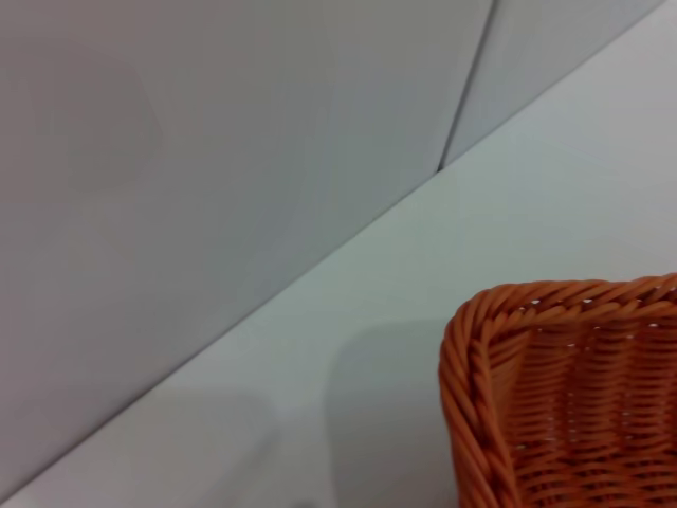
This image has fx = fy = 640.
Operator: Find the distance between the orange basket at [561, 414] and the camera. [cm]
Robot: 27.4 centimetres.
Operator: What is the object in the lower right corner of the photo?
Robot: A woven basket
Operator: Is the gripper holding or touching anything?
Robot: No gripper can be clearly seen in the photo, and nothing appears to be held.
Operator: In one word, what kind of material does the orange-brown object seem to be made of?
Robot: Wicker
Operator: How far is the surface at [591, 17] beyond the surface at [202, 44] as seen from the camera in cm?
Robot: 21.2 centimetres.
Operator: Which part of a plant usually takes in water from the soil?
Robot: The roots
